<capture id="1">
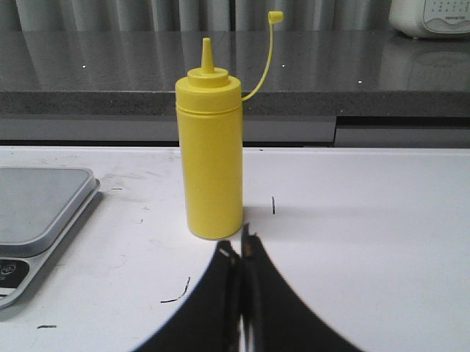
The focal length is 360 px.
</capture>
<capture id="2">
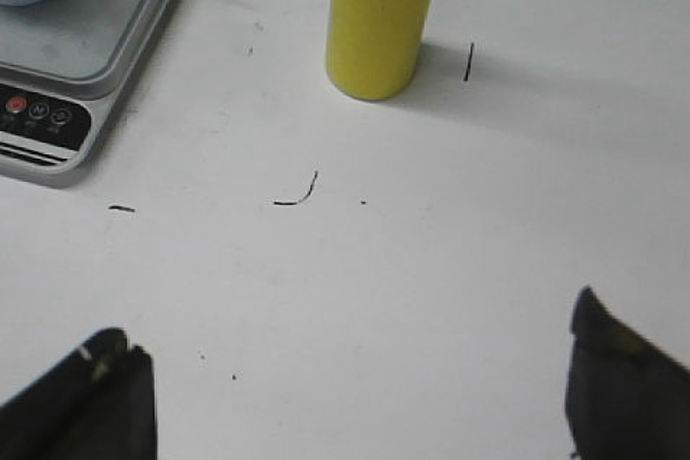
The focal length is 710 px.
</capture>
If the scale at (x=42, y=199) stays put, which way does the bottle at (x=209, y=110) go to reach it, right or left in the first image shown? left
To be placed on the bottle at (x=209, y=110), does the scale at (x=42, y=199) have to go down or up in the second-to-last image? up
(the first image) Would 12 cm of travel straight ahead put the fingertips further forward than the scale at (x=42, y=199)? Nope
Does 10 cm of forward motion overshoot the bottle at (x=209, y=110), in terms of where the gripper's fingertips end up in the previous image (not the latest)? Nope
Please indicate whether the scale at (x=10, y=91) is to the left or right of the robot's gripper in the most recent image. left
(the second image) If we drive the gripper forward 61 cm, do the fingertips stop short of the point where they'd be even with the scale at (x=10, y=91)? Nope
